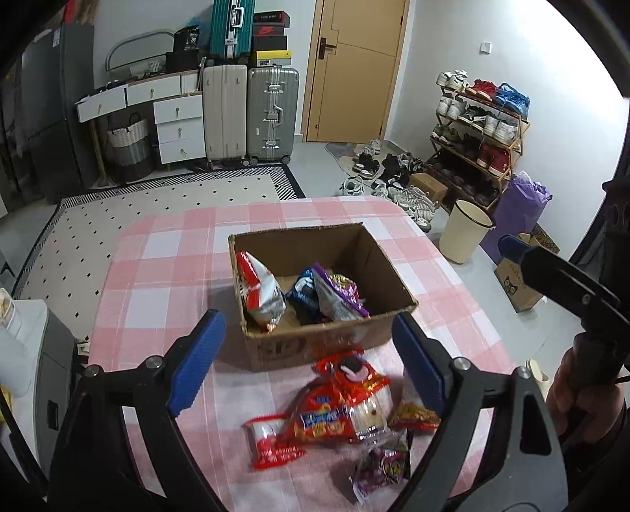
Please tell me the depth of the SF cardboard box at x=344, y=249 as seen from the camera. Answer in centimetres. 37.0 centimetres
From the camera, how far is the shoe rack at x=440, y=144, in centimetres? 158.0 centimetres
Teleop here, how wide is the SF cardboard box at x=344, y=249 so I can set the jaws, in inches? 7.9 inches
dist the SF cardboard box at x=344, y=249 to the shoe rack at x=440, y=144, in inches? 69.0 inches
